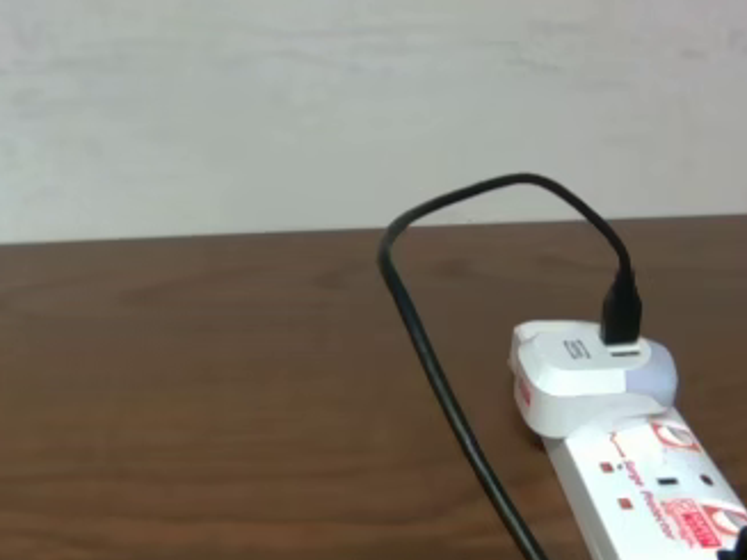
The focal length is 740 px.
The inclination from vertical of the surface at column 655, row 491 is 83°.
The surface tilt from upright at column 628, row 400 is 20°.
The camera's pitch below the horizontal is 27°.
